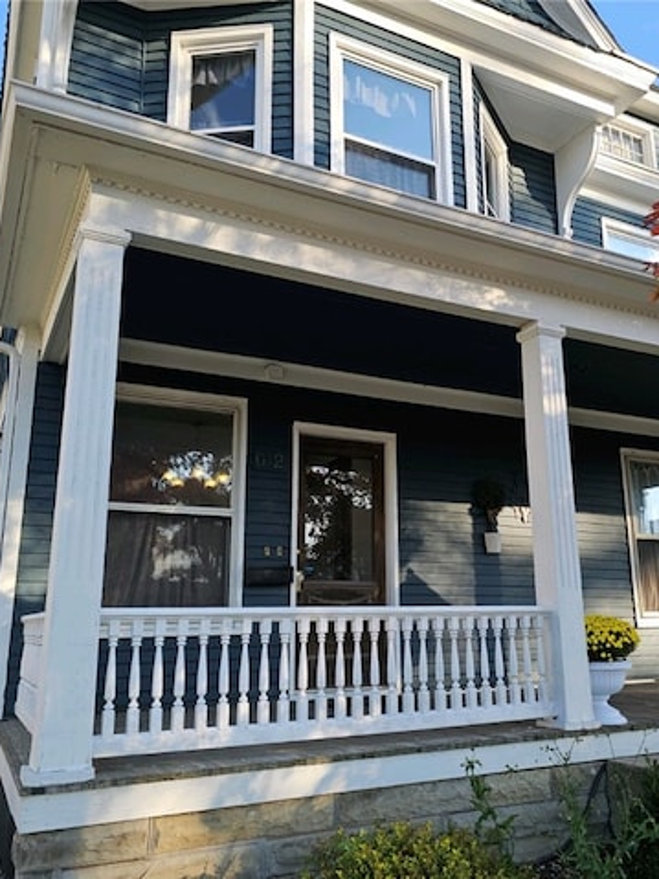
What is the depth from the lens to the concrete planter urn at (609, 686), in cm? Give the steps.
Opposite edges: (609, 660), (613, 726)
Physical size across the line of sight ≈ 38.3 cm
Size in the image = sqrt((613 - 609)^2 + (726 - 660)^2) = 66 px
Focal length ≈ 750 px
Distance = focal length * physical size / size in the image = 750 * 38.3 / 66 = 435.2 cm
